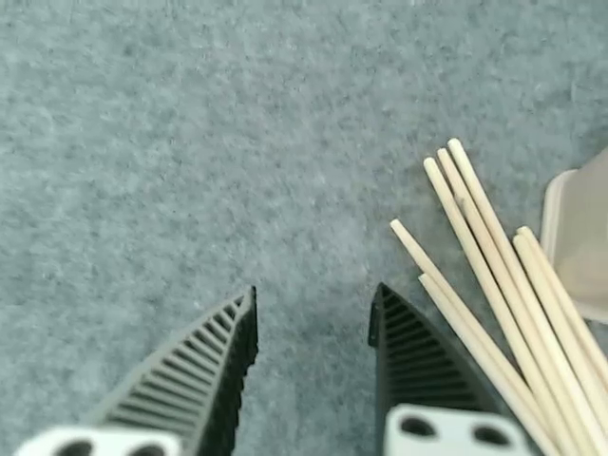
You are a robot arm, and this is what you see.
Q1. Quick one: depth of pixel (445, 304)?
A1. Around 17.6 cm

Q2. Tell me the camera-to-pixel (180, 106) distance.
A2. Around 22.2 cm

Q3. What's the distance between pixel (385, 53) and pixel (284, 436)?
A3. Around 19.7 cm

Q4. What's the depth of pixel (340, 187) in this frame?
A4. Around 20.8 cm

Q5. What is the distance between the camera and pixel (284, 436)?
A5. Around 17.1 cm

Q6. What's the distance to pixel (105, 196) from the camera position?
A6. Around 20.5 cm

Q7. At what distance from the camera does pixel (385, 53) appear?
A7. Around 23.5 cm

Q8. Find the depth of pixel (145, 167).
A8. Around 21.0 cm

